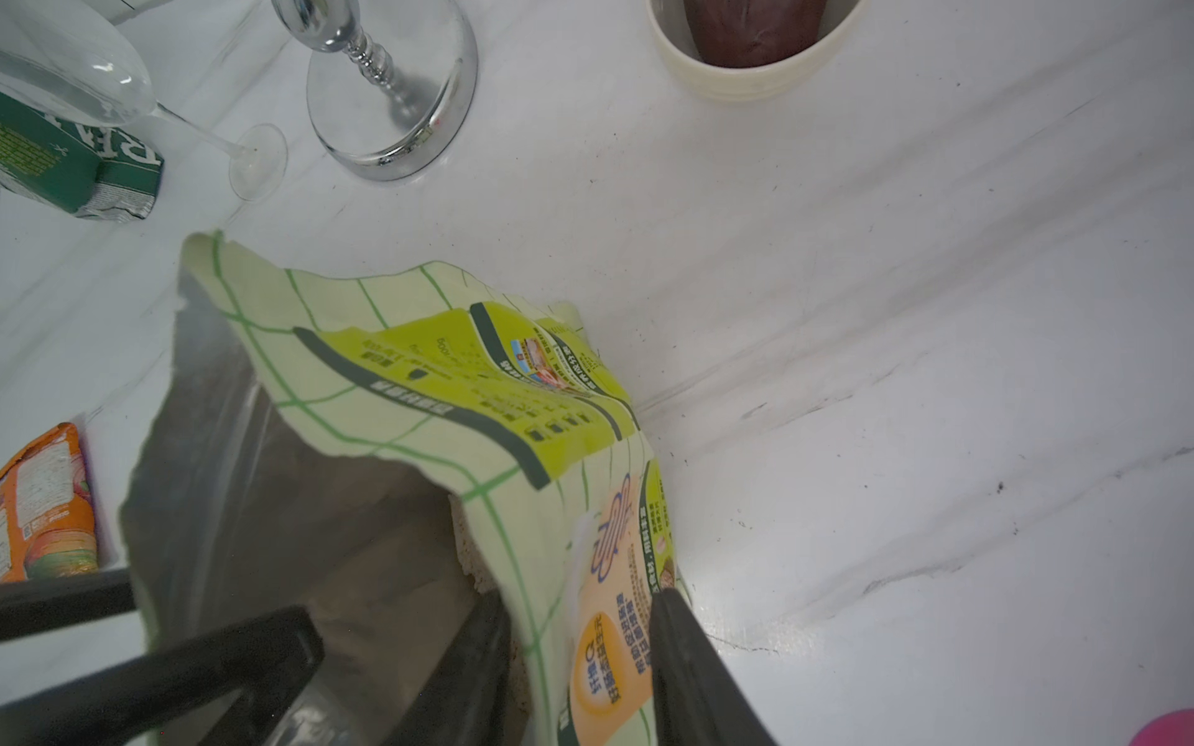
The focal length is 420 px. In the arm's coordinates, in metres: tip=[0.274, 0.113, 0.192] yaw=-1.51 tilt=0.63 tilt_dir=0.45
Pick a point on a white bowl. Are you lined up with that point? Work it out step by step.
White bowl: pixel (727, 84)
Going straight down, the gripper lands at: (583, 611)
Error right in the image ≈ 0.045 m
Error up in the image ≈ 0.205 m
Image right, in the arm's axes = (cos(yaw), sin(yaw)) = (cos(-1.51), sin(-1.51)) = (0.061, -0.998)
Image up, in the arm's axes = (-sin(yaw), cos(yaw)) = (0.998, 0.061)
Move = error right · image right + error up · image up = 0.045 · (0.061, -0.998) + 0.205 · (0.998, 0.061) = (0.207, -0.032) m
Goal = tip + move = (0.274, 0.113) + (0.207, -0.032) = (0.481, 0.081) m
Distance to move = √(0.207² + (-0.032)²) = 0.209 m
Lined up (within 0.02 m)? 0.209 ≥ 0.02, so no
